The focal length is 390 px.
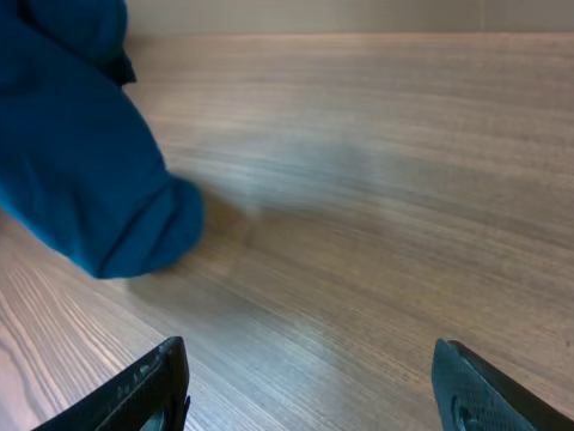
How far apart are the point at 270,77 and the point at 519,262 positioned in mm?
427

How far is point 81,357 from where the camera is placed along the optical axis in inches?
19.69

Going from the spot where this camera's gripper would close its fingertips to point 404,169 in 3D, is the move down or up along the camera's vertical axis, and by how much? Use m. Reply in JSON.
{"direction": "up", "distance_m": 0.082}

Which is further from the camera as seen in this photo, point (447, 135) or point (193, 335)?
point (193, 335)

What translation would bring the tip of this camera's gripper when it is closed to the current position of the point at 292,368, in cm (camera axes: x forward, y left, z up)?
(26.2, 0.2, -10.6)

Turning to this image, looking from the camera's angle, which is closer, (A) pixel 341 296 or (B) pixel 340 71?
(A) pixel 341 296

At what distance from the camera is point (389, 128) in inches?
16.85

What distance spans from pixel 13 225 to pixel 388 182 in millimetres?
701

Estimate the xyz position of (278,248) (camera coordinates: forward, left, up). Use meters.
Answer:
(0.428, 0.008, -0.036)

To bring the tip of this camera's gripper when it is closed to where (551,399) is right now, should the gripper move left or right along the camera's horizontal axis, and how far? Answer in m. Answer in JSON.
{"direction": "right", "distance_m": 0.176}

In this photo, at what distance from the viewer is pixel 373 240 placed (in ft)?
1.230

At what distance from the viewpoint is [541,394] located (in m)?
0.256

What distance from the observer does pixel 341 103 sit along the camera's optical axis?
1.583 feet

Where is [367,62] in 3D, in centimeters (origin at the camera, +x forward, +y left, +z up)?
(49.4, -10.6, 19.8)

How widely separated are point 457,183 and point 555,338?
0.155 metres

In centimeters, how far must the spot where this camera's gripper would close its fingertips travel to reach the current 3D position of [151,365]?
3.8

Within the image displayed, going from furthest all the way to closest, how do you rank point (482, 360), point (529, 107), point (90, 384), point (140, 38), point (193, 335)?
point (140, 38) > point (90, 384) > point (193, 335) > point (529, 107) > point (482, 360)

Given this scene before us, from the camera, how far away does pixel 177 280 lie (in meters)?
0.480

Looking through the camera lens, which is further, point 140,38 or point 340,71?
point 140,38

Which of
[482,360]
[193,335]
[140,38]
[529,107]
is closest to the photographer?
[482,360]

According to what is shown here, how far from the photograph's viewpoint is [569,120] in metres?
0.331

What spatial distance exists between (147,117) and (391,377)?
59.3 cm

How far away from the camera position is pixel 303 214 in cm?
43.2

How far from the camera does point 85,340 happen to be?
1.675 ft

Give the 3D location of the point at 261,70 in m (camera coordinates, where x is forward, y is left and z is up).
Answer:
(0.601, 0.038, 0.224)

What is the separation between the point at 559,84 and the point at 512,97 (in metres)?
0.042

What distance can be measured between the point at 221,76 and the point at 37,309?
17.67 inches
